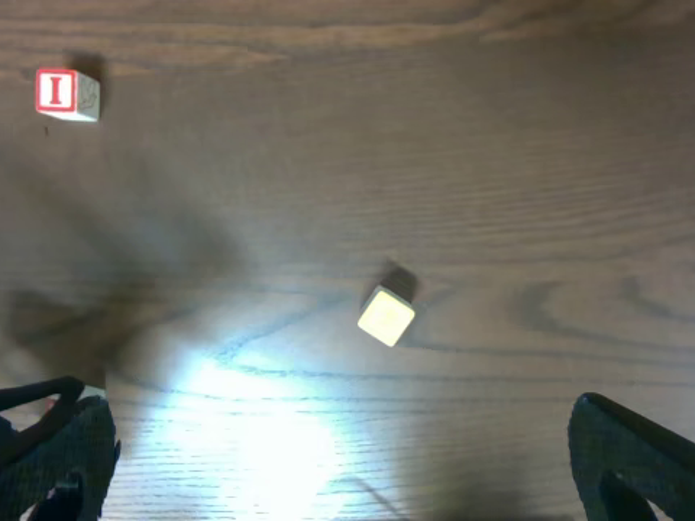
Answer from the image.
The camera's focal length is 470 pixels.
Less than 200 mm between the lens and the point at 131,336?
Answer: No.
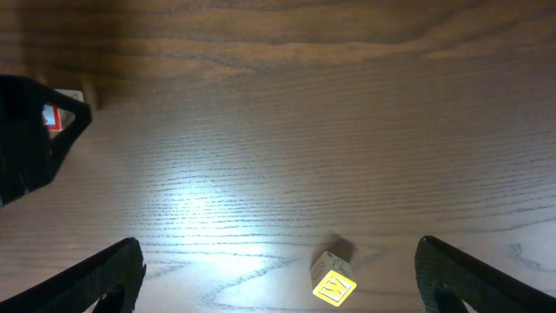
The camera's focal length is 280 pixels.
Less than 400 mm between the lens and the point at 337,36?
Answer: Yes.
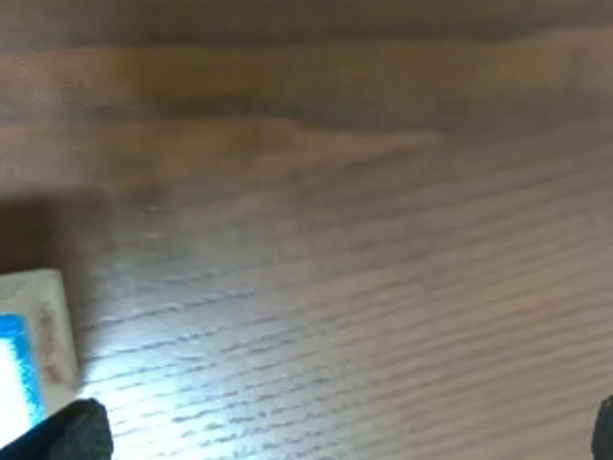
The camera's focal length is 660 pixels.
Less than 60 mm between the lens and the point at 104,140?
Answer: No.
